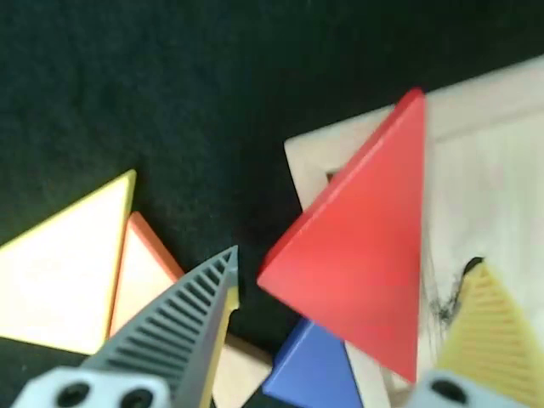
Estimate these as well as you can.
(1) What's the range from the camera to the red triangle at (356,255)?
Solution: 0.111 meters
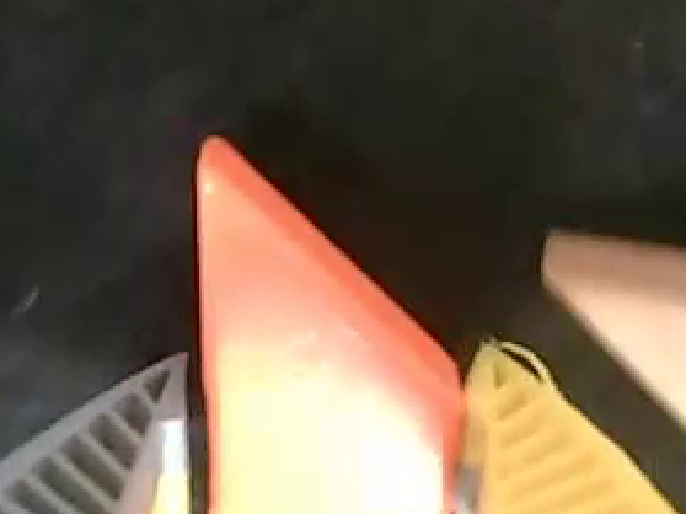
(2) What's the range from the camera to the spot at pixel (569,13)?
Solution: 0.107 meters
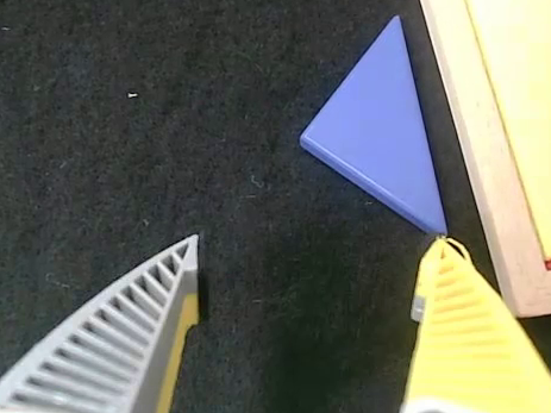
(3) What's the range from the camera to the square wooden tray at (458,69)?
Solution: 0.153 meters
